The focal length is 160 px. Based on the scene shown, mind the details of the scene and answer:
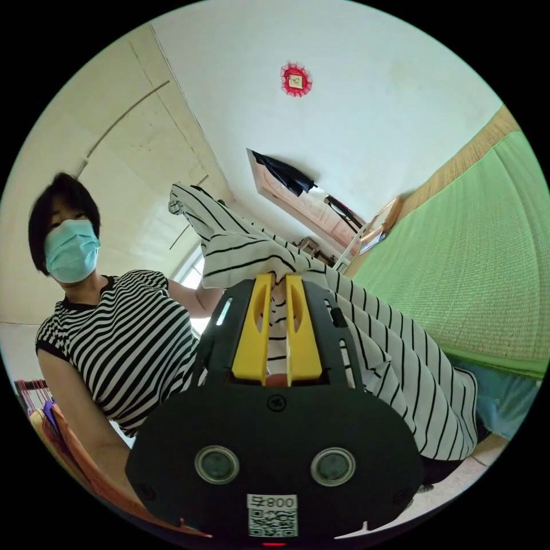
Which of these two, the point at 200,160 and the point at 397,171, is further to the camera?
the point at 200,160

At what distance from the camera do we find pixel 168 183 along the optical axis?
3403 mm

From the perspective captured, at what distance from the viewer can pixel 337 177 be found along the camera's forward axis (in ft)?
7.427

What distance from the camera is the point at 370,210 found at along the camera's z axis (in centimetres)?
238.3

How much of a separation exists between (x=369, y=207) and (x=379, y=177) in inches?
26.74

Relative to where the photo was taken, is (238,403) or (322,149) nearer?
(238,403)

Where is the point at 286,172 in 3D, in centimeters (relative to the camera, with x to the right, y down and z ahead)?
(16.3, -213.6, 275.5)

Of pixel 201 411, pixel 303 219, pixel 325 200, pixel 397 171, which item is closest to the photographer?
pixel 201 411

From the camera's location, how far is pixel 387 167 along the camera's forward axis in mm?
1487

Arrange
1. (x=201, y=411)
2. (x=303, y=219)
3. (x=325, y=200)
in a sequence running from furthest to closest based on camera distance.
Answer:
(x=303, y=219)
(x=325, y=200)
(x=201, y=411)

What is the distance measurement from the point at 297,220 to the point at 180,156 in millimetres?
3791

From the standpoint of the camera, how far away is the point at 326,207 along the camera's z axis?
10.891 ft

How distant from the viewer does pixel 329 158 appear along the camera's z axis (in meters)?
2.021

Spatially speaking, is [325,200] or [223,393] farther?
[325,200]

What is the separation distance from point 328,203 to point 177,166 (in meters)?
4.108

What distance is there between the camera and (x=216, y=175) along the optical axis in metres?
4.666

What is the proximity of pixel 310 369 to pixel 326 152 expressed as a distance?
2828 millimetres

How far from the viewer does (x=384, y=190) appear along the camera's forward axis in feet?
6.038

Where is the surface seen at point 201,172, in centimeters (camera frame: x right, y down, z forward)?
(-241.3, -342.9, 411.1)

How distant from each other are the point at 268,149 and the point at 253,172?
3.890ft

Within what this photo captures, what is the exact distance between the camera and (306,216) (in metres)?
4.263

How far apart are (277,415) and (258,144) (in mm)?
3716

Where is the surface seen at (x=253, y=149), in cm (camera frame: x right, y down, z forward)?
(-51.6, -278.4, 272.4)
